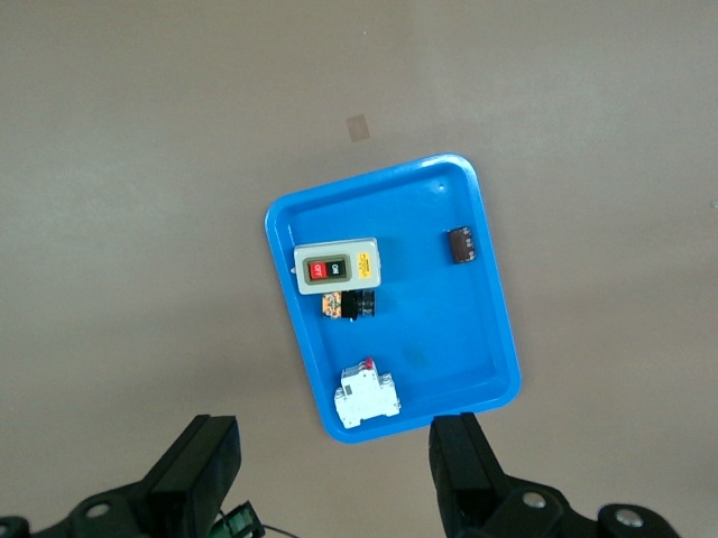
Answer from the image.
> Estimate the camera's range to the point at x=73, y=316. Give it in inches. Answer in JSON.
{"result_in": 22.5}
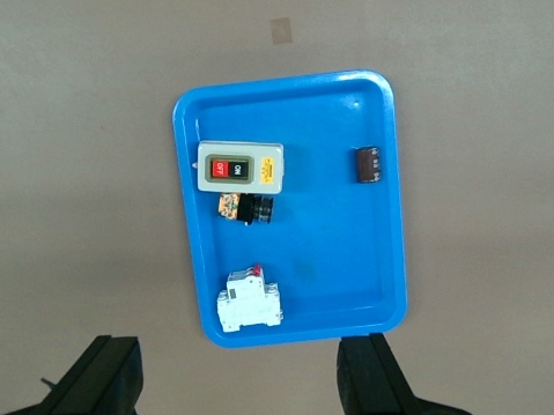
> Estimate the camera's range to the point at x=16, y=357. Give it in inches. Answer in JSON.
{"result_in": 24.3}
